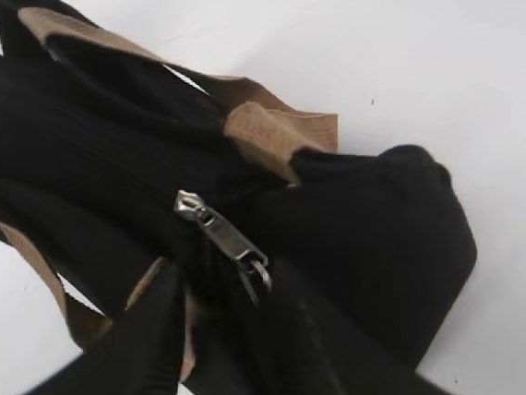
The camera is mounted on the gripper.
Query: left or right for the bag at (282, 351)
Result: right
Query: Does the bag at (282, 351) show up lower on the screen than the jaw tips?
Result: yes
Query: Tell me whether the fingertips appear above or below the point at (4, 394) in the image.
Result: above
